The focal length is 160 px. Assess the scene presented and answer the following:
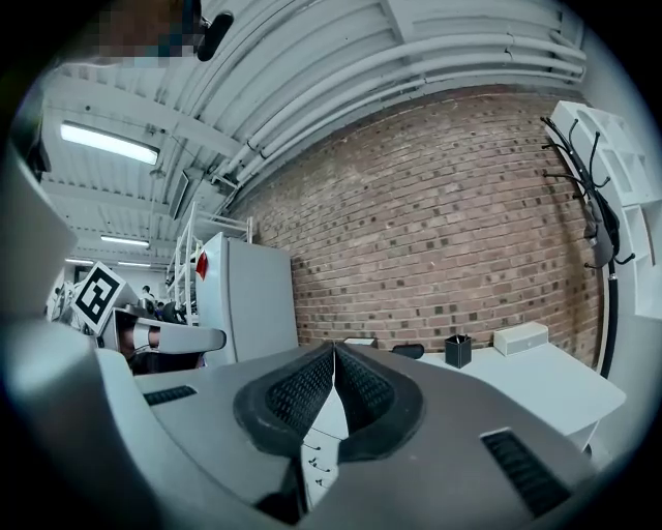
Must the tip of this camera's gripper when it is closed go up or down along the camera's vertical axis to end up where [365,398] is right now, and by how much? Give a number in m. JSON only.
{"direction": "down", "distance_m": 0.021}

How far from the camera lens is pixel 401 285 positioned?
84.2 centimetres

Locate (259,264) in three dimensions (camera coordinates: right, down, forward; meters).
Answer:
(-0.473, -0.011, 0.933)

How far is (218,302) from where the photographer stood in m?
0.700

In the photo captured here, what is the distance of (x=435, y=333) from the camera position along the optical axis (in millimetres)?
722

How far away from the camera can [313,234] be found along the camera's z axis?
118.2 centimetres

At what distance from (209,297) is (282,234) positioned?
2.640 feet

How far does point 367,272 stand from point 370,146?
0.949 m

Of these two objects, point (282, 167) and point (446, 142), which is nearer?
point (446, 142)

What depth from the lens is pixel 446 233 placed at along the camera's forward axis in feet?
2.420

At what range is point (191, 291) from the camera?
1.089m

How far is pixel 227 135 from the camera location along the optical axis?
124.2 cm

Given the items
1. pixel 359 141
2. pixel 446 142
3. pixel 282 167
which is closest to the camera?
pixel 446 142

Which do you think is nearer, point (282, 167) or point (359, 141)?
point (359, 141)

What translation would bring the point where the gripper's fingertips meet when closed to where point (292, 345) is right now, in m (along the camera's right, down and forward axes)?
(-0.294, 0.519, 0.934)

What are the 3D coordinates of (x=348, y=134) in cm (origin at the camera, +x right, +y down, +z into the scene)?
(12.2, -113.9, 110.9)

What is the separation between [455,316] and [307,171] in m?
1.552

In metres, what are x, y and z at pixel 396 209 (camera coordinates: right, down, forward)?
(0.383, -0.345, 0.884)

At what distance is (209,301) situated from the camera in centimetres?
76.8

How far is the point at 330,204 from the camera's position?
44.39 inches

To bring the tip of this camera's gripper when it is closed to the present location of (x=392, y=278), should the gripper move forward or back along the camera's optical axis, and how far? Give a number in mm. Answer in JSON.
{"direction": "forward", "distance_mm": 765}

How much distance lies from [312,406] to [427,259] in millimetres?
889

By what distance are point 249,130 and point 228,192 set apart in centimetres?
83.6

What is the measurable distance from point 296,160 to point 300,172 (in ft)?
0.650

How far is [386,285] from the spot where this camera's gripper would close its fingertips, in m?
0.843

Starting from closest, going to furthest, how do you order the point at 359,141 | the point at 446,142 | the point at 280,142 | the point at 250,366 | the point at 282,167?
1. the point at 250,366
2. the point at 446,142
3. the point at 359,141
4. the point at 280,142
5. the point at 282,167
